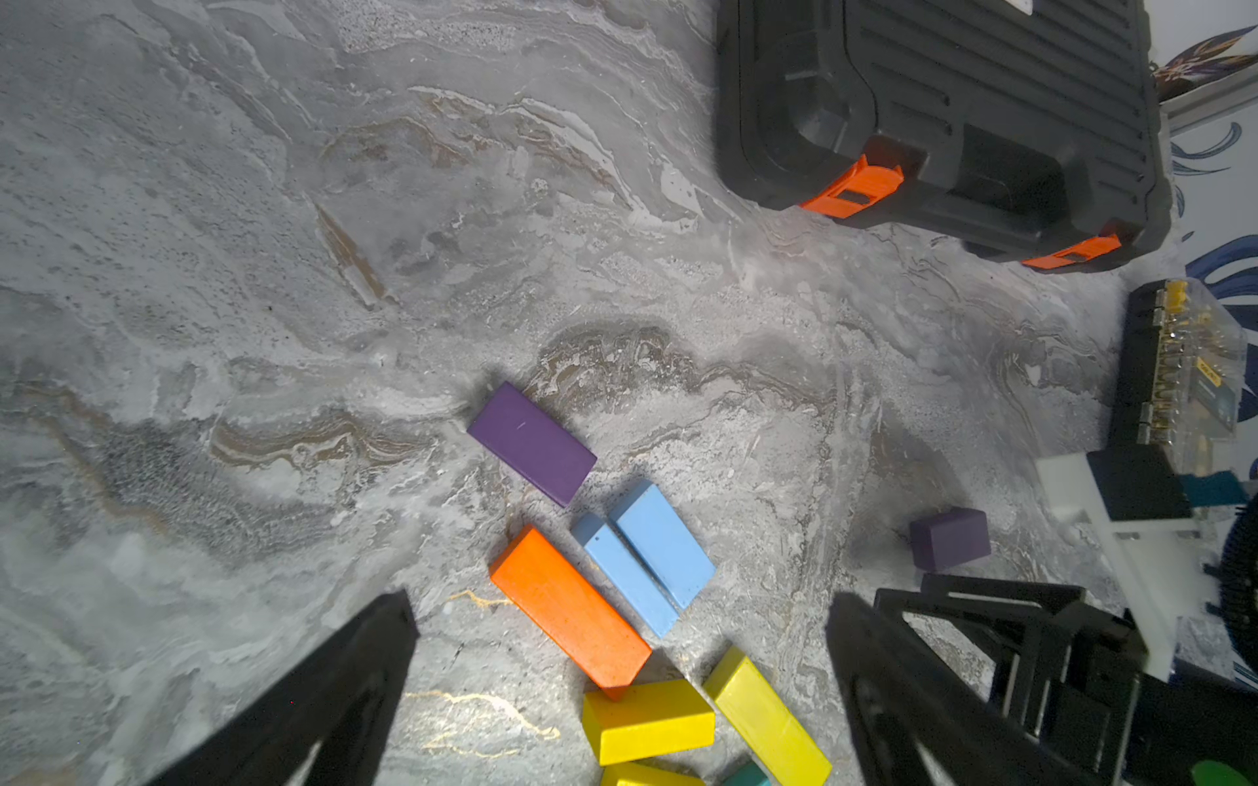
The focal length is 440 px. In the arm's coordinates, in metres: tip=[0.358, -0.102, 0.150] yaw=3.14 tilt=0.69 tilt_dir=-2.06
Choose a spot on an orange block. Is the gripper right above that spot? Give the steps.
Orange block: pixel (539, 580)
Spot straight below the gripper: (521, 515)
Offset right in the picture ≈ 0.006 m
Offset up in the picture ≈ -0.026 m
Picture right, in the arm's axes = (cos(yaw), sin(yaw)) = (cos(3.14), sin(3.14)) = (-1.000, 0.002)
Picture up, in the arm's axes = (-sin(yaw), cos(yaw)) = (-0.002, -1.000)
Move = offset right * picture right + offset up * picture up = 0.006 * (-1.000, 0.002) + (-0.026) * (-0.002, -1.000) = (-0.006, 0.026) m
Target = tip + move = (0.358, -0.102) + (-0.006, 0.026) = (0.352, -0.076) m
Length of the move = sqrt((-0.006)^2 + 0.026^2) = 0.027 m
Lined up (within 0.02 m)? 0.027 >= 0.02, so no
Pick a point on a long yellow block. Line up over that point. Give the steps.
Long yellow block: pixel (744, 697)
Spot straight below the gripper: (521, 515)
Offset right in the picture ≈ 0.121 m
Offset up in the picture ≈ -0.097 m
Picture right, in the arm's axes = (cos(yaw), sin(yaw)) = (cos(3.14), sin(3.14)) = (-1.000, 0.002)
Picture up, in the arm's axes = (-sin(yaw), cos(yaw)) = (-0.002, -1.000)
Move = offset right * picture right + offset up * picture up = 0.121 * (-1.000, 0.002) + (-0.097) * (-0.002, -1.000) = (-0.121, 0.097) m
Target = tip + move = (0.358, -0.102) + (-0.121, 0.097) = (0.237, -0.005) m
Length of the move = sqrt((-0.121)^2 + 0.097^2) = 0.155 m
Lined up before moving (within 0.02 m)? 0.155 >= 0.02, so no
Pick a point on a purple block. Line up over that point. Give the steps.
Purple block: pixel (513, 427)
Spot straight below the gripper: (521, 515)
Offset right in the picture ≈ -0.008 m
Offset up in the picture ≈ 0.041 m
Picture right, in the arm's axes = (cos(yaw), sin(yaw)) = (cos(3.14), sin(3.14)) = (-1.000, 0.002)
Picture up, in the arm's axes = (-sin(yaw), cos(yaw)) = (-0.002, -1.000)
Move = offset right * picture right + offset up * picture up = -0.008 * (-1.000, 0.002) + 0.041 * (-0.002, -1.000) = (0.008, -0.041) m
Target = tip + move = (0.358, -0.102) + (0.008, -0.041) = (0.366, -0.143) m
Length of the move = sqrt(0.008^2 + (-0.041)^2) = 0.042 m
Lined up before moving (within 0.02 m)? 0.042 >= 0.02, so no
